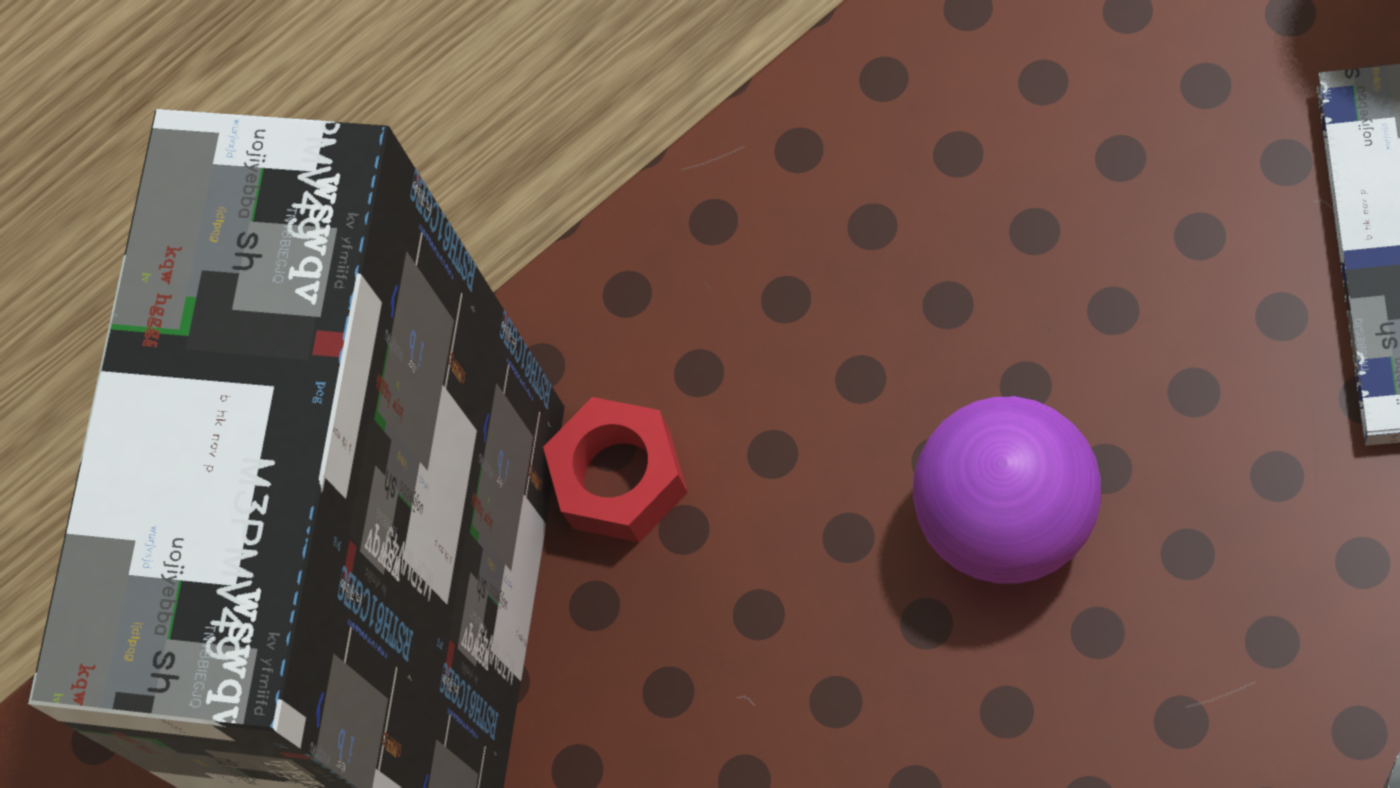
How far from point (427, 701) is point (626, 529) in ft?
0.40

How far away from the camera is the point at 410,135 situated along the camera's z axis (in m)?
1.97

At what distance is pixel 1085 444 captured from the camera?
0.83 m

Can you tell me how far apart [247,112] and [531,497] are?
1177mm

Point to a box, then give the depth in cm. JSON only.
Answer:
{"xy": [300, 477], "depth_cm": 66.6}

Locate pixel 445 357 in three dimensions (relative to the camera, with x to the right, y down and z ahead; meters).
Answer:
(-0.069, -0.010, 0.761)

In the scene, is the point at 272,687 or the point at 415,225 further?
the point at 415,225

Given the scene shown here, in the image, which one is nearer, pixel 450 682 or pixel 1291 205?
pixel 450 682

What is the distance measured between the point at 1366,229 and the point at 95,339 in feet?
4.11

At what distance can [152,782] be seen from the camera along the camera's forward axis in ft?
2.91

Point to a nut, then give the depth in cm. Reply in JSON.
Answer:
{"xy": [593, 438], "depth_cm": 88.6}

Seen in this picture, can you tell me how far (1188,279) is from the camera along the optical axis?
887mm

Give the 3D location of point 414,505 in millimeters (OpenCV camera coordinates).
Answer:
(-76, 30, 744)

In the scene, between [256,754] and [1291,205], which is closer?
[256,754]

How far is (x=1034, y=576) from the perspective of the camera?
2.739 ft

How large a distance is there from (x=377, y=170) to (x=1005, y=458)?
0.740 ft

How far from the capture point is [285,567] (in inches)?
25.96

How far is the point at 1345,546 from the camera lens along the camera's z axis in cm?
85.2

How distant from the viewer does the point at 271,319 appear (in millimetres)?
680
